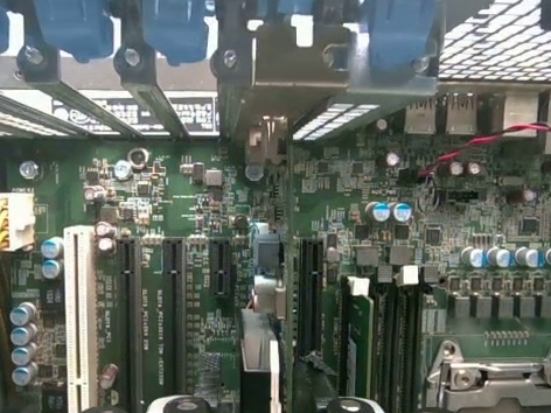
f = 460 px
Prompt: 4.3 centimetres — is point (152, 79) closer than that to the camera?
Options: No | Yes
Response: No

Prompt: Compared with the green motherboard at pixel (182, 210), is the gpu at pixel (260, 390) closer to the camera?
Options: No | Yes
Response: Yes

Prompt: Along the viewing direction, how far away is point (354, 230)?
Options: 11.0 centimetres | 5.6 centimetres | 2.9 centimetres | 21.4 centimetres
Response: 21.4 centimetres

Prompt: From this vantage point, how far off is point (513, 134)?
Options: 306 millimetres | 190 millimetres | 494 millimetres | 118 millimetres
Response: 190 millimetres

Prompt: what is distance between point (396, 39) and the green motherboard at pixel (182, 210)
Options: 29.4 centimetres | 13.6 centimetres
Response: 13.6 centimetres

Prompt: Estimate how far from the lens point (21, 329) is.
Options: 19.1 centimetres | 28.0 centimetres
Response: 19.1 centimetres

